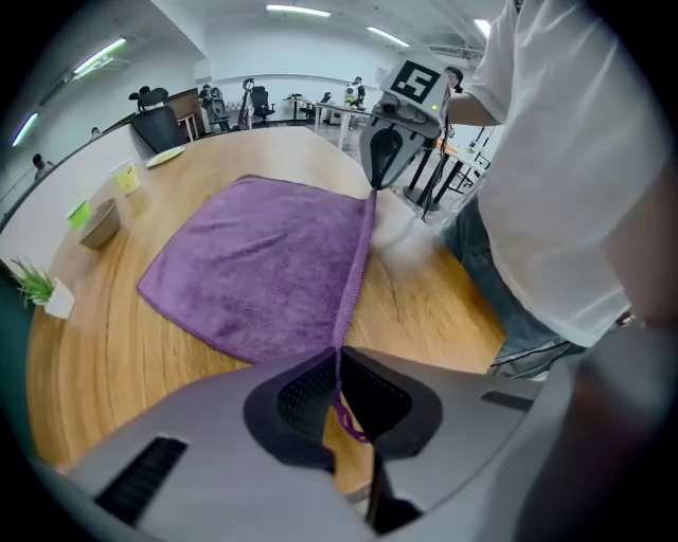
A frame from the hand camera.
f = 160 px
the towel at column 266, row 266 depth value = 0.168 m
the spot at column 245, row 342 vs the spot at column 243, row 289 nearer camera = the spot at column 245, row 342
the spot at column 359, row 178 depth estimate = 0.332 m
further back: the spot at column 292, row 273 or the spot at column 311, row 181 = the spot at column 311, row 181
